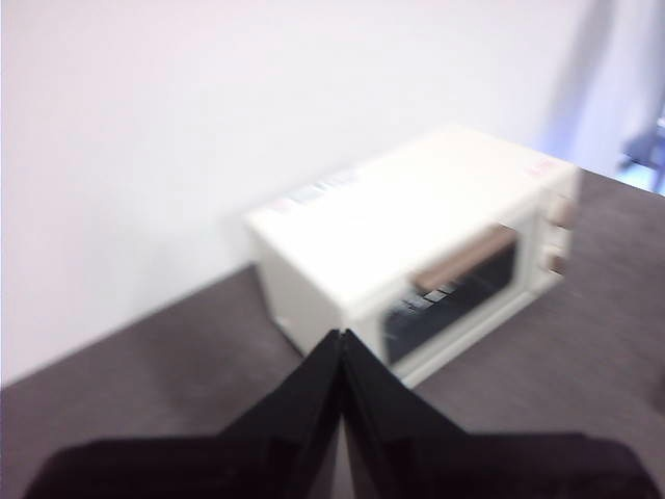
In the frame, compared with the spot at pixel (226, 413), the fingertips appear higher.
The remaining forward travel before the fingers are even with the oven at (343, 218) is 41 cm.
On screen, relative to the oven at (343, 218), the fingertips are lower.
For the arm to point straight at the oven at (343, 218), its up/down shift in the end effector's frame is 8 cm down.
